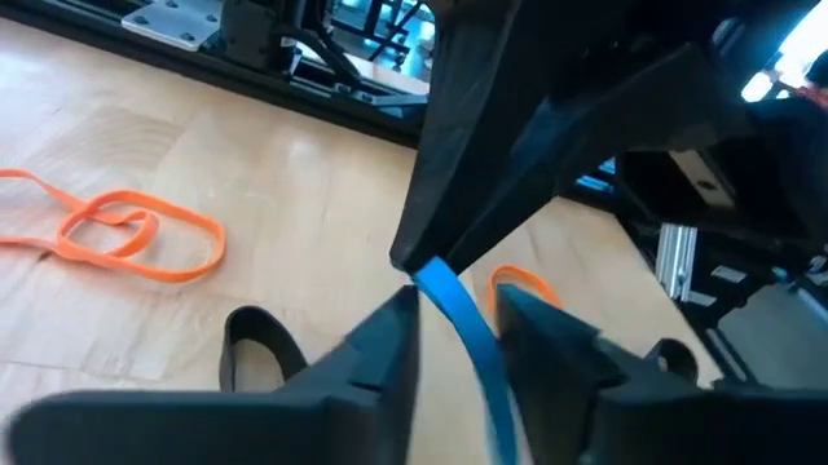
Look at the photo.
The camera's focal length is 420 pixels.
Operator: How much more forward travel do the fingers need to be level with the orange strip @ (75, 252)?
A) 13 centimetres
B) 9 centimetres
C) 6 centimetres
D) 20 centimetres
Robot: C
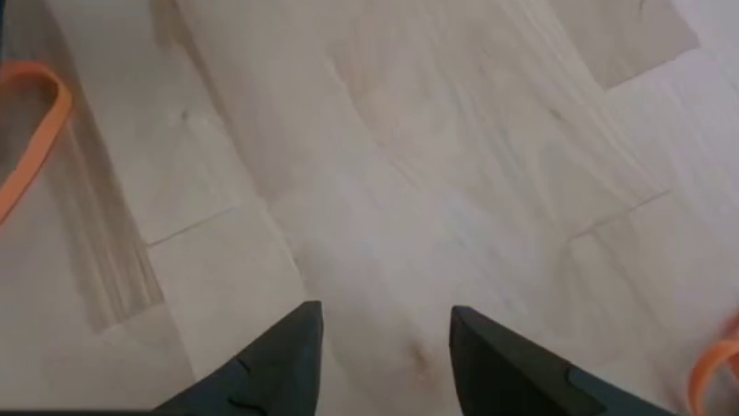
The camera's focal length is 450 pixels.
Operator: How much more forward travel do the fingers need to be level with the orange strip @ (18, 69)?
A) 9 centimetres
B) 6 centimetres
Robot: A
